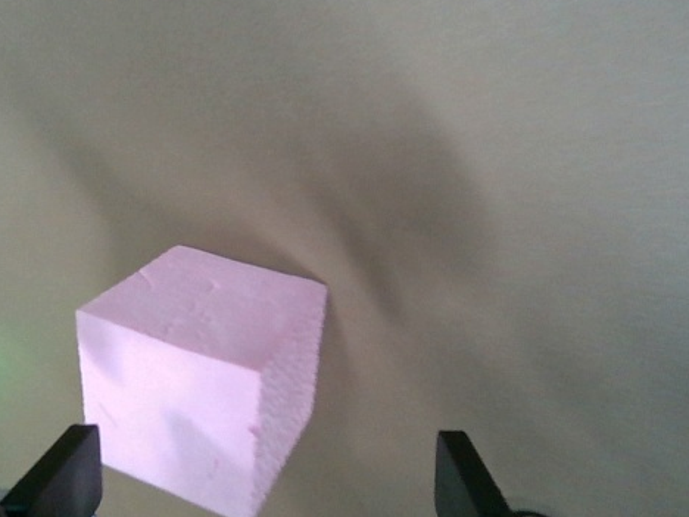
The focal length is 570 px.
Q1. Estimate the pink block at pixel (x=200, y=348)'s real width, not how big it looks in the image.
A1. 8.7 cm

